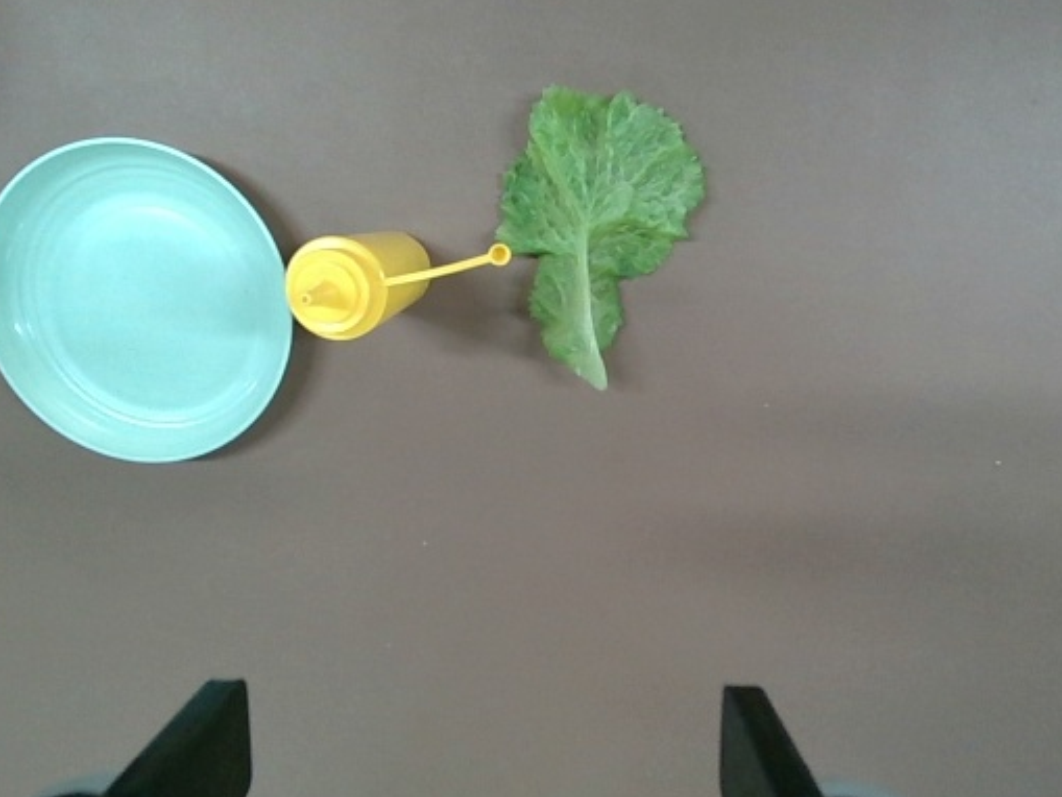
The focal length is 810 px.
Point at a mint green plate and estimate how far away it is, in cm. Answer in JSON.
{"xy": [130, 299], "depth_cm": 51.0}
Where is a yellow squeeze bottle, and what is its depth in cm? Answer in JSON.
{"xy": [353, 286], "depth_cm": 35.8}
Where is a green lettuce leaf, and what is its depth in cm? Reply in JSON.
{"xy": [595, 211], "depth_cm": 47.2}
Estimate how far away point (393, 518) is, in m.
0.545
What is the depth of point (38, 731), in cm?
59.8
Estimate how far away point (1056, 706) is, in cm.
56.0
